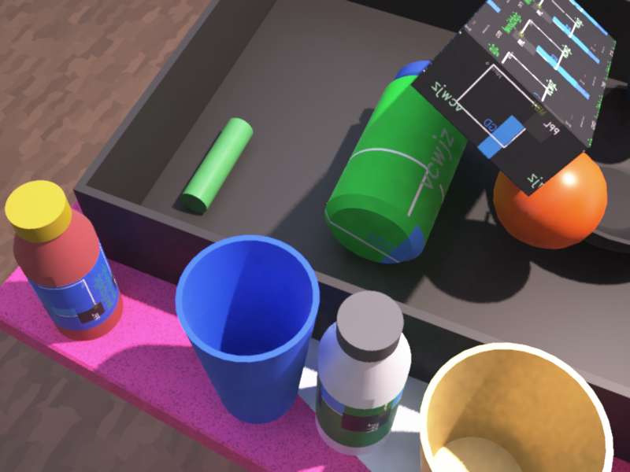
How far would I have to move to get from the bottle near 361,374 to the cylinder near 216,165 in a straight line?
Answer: ~22.1 centimeters.
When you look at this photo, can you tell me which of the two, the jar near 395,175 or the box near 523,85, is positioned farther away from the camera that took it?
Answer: The jar.
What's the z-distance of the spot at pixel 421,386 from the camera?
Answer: ~46.8 centimeters.
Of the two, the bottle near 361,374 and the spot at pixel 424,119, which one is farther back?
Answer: The spot at pixel 424,119.
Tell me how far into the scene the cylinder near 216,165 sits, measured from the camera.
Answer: ~52.9 centimeters.
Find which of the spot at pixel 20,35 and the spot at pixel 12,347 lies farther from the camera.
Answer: The spot at pixel 20,35.
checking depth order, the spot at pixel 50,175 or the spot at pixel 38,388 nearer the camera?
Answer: The spot at pixel 38,388.
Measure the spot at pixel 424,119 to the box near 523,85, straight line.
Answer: ~13.5 centimeters.
